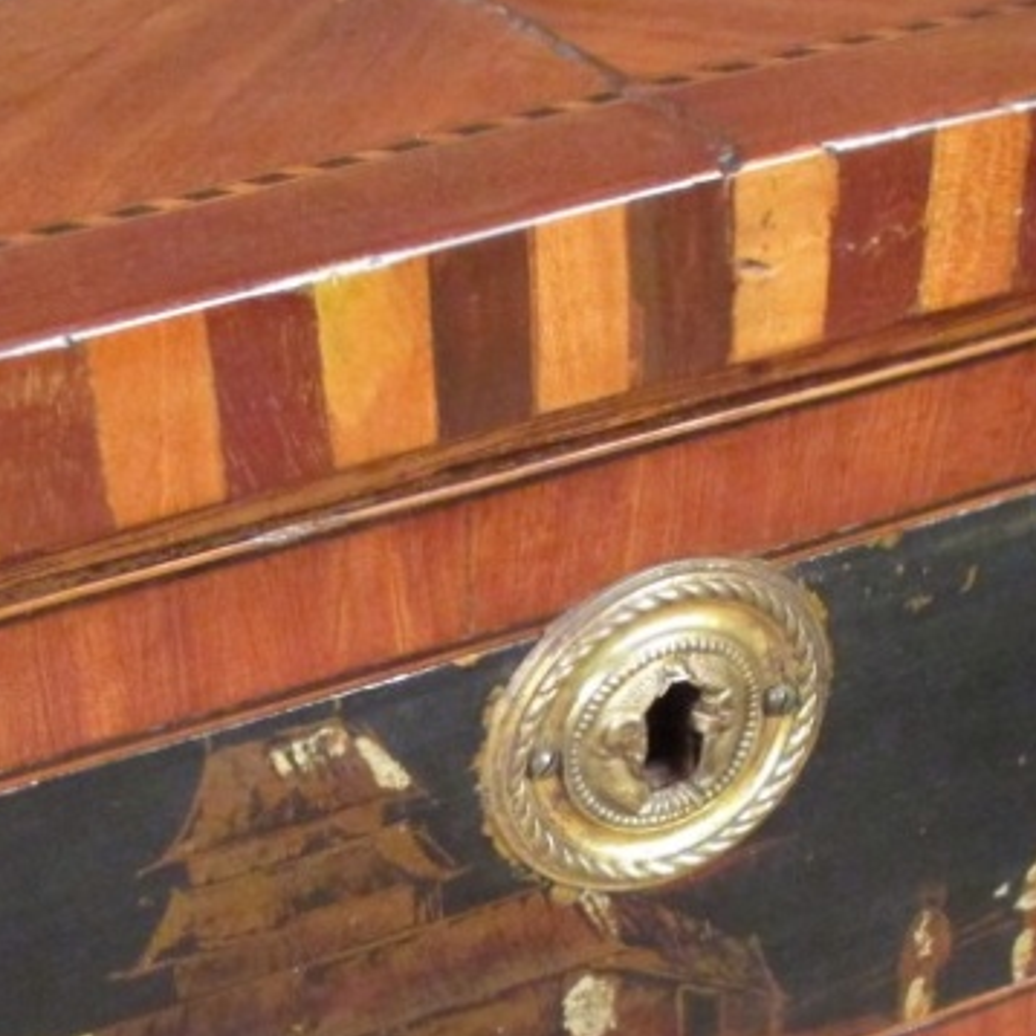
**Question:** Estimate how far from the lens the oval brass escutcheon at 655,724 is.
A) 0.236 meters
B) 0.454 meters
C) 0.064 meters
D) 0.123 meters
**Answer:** B)

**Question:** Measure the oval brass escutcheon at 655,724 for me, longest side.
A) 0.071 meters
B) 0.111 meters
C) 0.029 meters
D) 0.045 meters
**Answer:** D)

